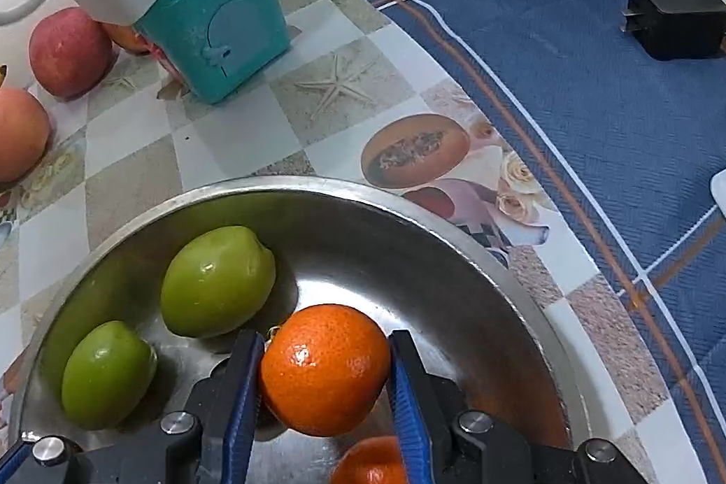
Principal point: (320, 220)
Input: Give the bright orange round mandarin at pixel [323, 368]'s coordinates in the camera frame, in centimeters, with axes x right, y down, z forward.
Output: 0.1, 3.1, 9.6
